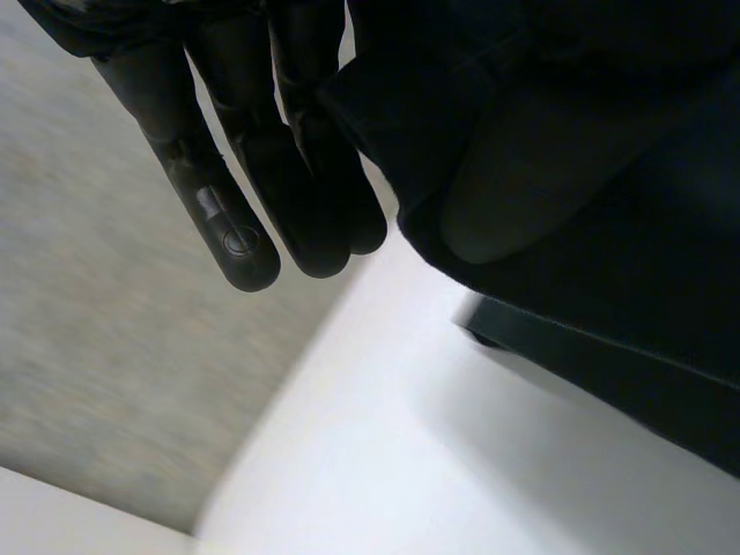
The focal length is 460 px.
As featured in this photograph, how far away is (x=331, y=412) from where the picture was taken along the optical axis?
0.47 metres

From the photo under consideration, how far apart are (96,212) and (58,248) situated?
2.33 inches

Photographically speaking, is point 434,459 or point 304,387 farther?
point 304,387

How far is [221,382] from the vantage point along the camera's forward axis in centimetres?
60.8

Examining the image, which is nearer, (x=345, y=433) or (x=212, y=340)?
(x=345, y=433)

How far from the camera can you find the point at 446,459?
0.30 m

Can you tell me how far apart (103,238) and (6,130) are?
0.481 feet

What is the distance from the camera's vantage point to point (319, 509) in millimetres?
390

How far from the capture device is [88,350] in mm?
549

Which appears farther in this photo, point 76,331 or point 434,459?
point 76,331

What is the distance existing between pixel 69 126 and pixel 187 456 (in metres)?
0.43

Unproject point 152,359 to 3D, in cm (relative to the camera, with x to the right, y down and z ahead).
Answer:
(-27.9, 9.9, 57.5)

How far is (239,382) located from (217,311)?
0.10 m

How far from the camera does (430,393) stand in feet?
1.17

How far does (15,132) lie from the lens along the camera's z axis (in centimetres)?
49.5

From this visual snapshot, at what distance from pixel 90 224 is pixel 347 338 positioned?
332 millimetres

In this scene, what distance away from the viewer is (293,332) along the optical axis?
63.1cm

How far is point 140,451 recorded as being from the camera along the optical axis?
0.59 m

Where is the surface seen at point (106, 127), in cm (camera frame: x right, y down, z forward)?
(-30.6, -17.8, 52.2)

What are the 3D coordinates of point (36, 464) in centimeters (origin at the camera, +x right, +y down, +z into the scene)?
(-40.8, 22.3, 54.8)

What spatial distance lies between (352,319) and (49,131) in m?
0.41
